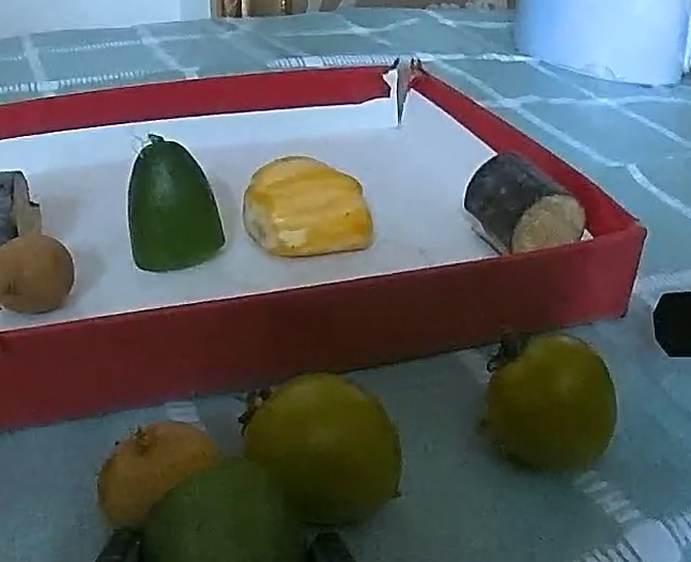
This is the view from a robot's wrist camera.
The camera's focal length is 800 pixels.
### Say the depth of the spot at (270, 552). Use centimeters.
13.1 cm.

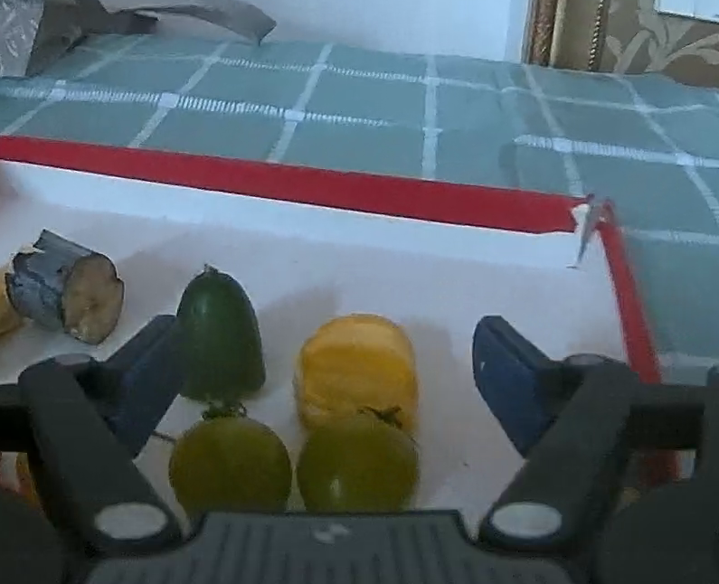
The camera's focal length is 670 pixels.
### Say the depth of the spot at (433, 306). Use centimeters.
28.1 cm.

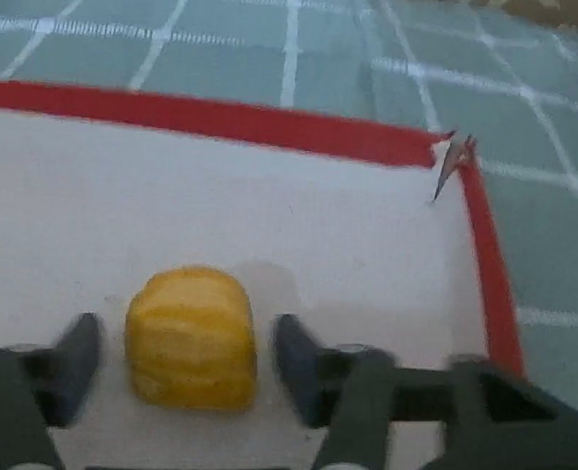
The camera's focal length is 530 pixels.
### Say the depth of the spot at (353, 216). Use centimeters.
23.0 cm.

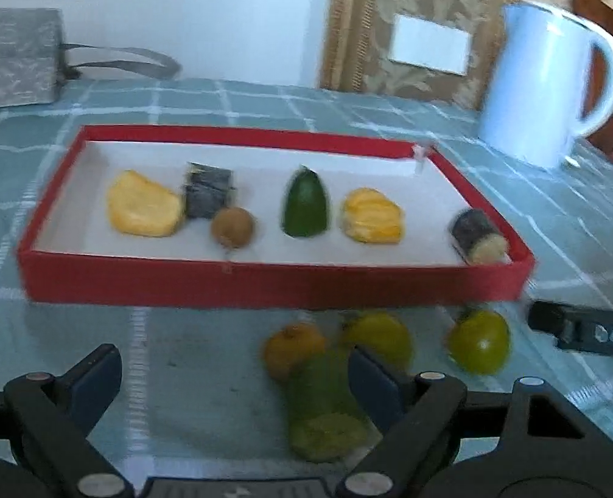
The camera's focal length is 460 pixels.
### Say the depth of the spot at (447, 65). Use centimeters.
82.3 cm.

